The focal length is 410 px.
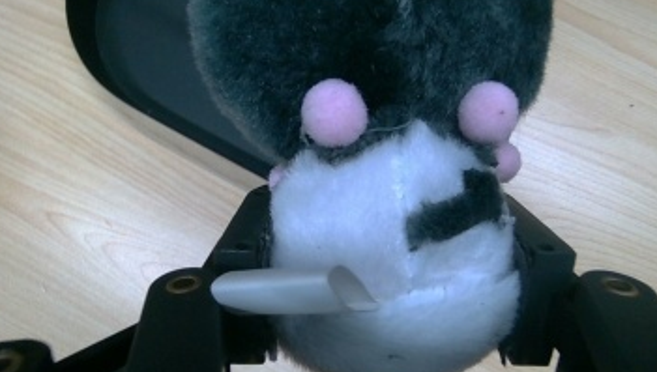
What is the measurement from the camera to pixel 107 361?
0.067 metres

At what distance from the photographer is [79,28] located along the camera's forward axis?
0.277m

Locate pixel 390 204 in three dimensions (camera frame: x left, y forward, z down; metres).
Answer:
(-0.010, 0.068, 0.003)

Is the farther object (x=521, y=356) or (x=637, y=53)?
(x=637, y=53)

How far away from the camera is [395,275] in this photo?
0.067 metres

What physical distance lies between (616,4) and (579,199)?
0.138 m

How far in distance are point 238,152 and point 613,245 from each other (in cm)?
25.7

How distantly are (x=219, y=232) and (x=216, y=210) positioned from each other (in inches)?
0.61

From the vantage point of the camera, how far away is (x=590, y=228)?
261 mm

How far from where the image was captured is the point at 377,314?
6.8cm

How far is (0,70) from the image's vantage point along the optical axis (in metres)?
0.297

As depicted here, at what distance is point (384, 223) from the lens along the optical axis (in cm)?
6.8

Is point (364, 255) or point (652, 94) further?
point (652, 94)

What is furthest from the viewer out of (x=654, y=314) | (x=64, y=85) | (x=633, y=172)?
(x=64, y=85)

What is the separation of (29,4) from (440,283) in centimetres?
35.9

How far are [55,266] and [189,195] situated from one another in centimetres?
10.5

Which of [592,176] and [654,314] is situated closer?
[654,314]

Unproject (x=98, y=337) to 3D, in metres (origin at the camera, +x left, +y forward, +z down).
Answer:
(0.155, 0.275, 0.102)

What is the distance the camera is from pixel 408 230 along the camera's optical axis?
0.220 ft

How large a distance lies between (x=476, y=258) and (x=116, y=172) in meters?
0.275

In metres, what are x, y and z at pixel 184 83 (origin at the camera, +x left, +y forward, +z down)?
(0.099, 0.286, -0.071)

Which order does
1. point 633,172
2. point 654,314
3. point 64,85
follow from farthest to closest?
point 64,85 → point 633,172 → point 654,314

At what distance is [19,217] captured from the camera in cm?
28.6
